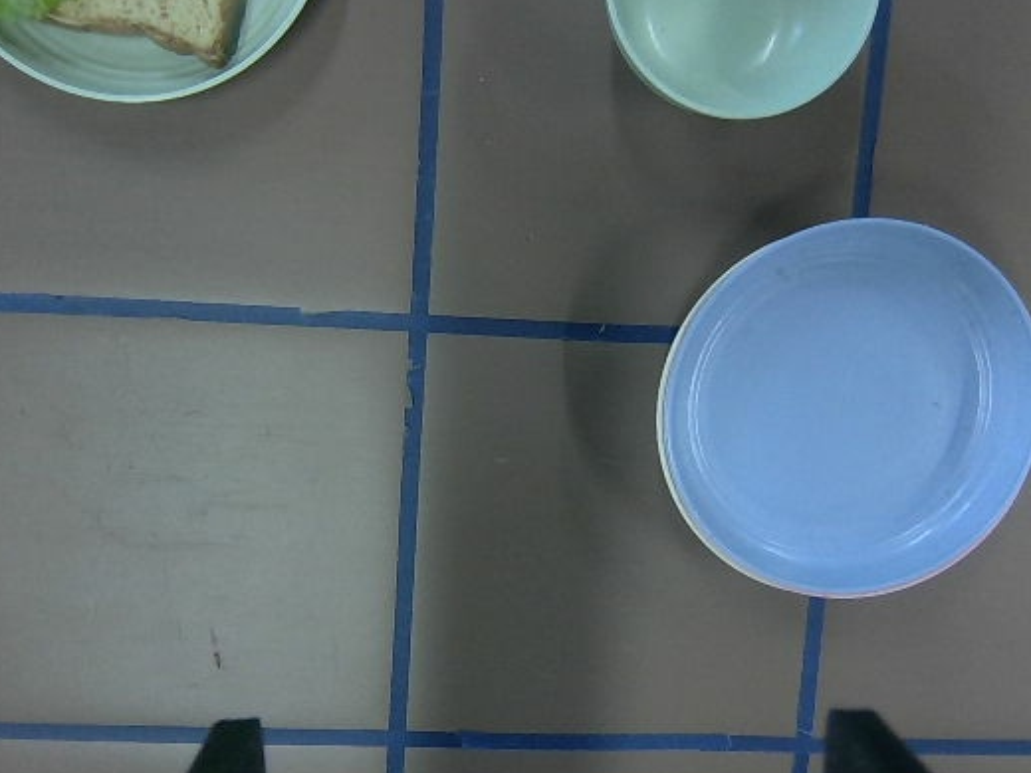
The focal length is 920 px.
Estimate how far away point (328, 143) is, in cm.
49.3
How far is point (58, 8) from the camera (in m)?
0.453
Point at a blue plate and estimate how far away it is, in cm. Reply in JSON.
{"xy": [851, 407], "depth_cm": 51.8}
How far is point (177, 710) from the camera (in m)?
0.527
